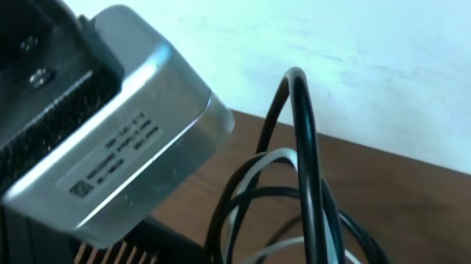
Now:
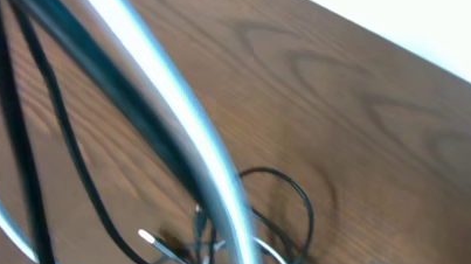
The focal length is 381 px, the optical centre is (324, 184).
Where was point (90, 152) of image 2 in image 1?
out of view
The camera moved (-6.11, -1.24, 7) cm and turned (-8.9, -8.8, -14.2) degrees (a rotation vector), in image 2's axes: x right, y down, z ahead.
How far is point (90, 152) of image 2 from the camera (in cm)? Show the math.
Same point in image 1: out of view, so can't triangulate
Depth: about 41.2 cm
